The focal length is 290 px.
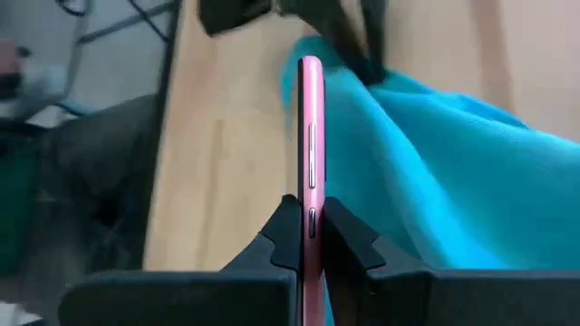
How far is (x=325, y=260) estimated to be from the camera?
0.08 m

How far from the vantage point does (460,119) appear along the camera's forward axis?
0.576 ft

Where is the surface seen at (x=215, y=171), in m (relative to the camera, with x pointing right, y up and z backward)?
(-0.068, -0.007, -0.272)

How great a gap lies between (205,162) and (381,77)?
17.3cm

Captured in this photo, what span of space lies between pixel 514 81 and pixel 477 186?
0.07 metres

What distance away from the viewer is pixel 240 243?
0.24 metres

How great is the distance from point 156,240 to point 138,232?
2.0 centimetres

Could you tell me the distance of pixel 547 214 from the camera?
0.506 ft

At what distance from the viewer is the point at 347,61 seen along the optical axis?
20.0 cm

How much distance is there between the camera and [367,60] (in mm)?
196

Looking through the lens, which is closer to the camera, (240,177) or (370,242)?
(370,242)

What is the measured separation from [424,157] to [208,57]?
0.24 m

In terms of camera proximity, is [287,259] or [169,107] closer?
[287,259]

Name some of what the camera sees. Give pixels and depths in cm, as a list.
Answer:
- pink phone (311, 136): 9.2 cm

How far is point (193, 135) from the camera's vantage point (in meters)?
0.29

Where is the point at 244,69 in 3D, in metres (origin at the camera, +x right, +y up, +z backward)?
(-0.043, 0.091, -0.284)

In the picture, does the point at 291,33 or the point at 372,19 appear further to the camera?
the point at 291,33

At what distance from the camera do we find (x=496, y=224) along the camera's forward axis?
165 millimetres
